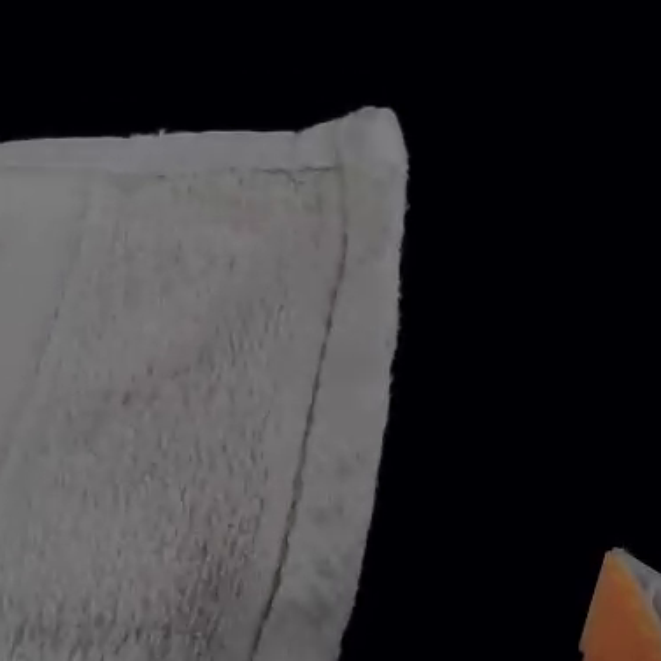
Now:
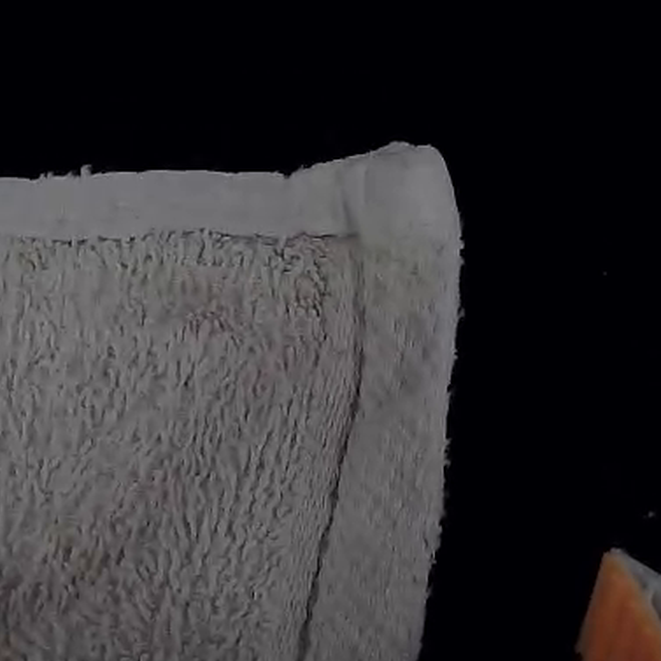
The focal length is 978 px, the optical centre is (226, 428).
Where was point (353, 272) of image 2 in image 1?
[339, 189]
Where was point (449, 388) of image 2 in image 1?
[402, 259]
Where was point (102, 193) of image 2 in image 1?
[174, 145]
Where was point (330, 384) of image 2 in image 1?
[324, 258]
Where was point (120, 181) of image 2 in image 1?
[186, 138]
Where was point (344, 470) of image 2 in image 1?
[332, 308]
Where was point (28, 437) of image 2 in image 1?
[123, 297]
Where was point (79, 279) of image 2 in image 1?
[158, 199]
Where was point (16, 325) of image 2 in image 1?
[115, 228]
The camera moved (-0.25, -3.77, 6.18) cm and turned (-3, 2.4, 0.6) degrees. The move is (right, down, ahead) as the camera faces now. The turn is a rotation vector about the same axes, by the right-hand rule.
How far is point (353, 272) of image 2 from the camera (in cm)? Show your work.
In image 1: (339, 189)
Lens distortion: too large to triangulate
Depth ≈ 12.6 cm
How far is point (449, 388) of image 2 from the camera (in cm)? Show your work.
In image 1: (402, 259)
Lens distortion: small
With the camera's turn undone = (402, 259) rotated by (3, -2.4, -0.6) degrees = (360, 205)
Shift in y = 205 - 388 = -183 px
Pixels from centre = 205 - 428 = -223 px
Depth = (focal length × move down - pixels from centre × move ahead) / shift = (978 × (-3.77) - (-223) × 6.18) / (-183) = (-3687.06 - (-1378.14)) / (-183) = -2308.92 / (-183) = 12.6 cm
